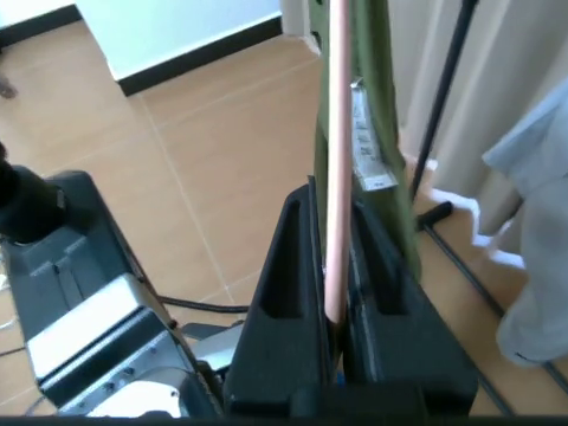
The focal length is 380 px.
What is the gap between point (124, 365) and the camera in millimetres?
451

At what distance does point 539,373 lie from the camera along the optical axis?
0.99 meters

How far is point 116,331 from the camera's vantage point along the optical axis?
1.461 feet

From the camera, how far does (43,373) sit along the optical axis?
43.1 centimetres

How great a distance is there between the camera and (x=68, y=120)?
186.5cm

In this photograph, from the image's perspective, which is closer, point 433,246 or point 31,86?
point 433,246

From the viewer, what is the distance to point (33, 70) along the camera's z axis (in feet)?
7.00

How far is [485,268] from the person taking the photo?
3.795 ft

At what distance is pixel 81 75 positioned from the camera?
203.7 centimetres

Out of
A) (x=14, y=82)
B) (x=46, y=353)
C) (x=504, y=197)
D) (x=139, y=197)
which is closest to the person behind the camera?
(x=46, y=353)

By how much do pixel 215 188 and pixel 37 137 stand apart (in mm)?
1004

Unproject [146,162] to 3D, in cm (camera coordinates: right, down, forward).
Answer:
(-57.6, -21.1, 163.2)

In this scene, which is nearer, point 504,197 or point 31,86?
point 504,197

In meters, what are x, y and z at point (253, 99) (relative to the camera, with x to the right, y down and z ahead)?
(-0.132, -0.503, 1.720)

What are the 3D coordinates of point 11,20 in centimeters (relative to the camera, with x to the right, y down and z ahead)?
(-155.3, -109.8, 222.0)

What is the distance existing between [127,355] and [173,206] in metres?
1.07

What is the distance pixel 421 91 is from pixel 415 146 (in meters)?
0.26

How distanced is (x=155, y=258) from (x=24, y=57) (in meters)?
1.70

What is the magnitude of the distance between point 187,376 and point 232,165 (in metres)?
1.19

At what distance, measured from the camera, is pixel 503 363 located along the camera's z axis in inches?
40.24

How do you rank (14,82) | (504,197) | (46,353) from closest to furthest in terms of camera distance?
(46,353)
(504,197)
(14,82)

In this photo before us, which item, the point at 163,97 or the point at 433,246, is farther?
the point at 163,97

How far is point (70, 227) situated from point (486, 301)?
1.09 meters
